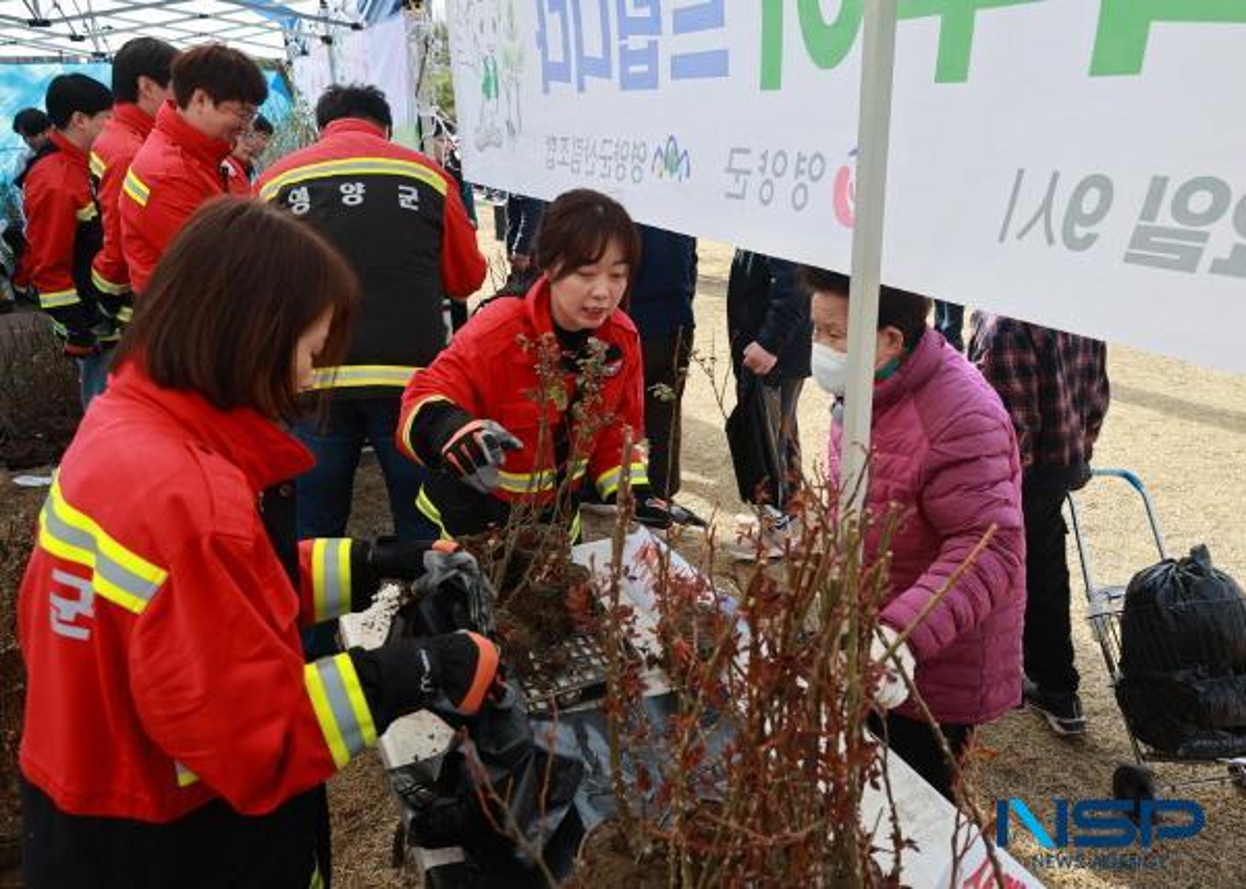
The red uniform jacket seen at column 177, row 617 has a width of 0.48 meters.
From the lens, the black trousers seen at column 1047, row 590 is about 3.71 meters away.
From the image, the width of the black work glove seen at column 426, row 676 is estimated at 0.11 meters.
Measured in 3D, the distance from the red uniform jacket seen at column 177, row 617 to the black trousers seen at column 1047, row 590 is 2.57 meters.
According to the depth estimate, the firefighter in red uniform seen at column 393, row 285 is 3.64 meters from the camera.
